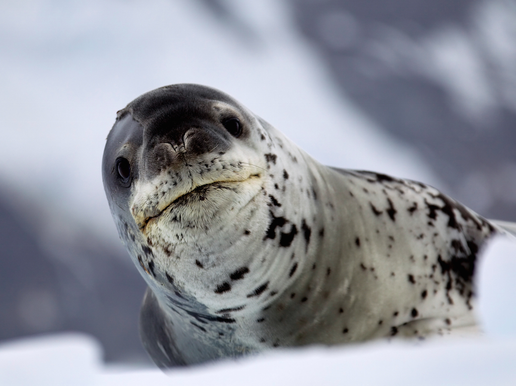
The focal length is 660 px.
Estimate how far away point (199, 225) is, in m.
1.16
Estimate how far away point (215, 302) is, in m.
1.30
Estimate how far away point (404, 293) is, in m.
1.50
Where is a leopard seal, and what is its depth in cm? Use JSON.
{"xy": [275, 236], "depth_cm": 128.4}
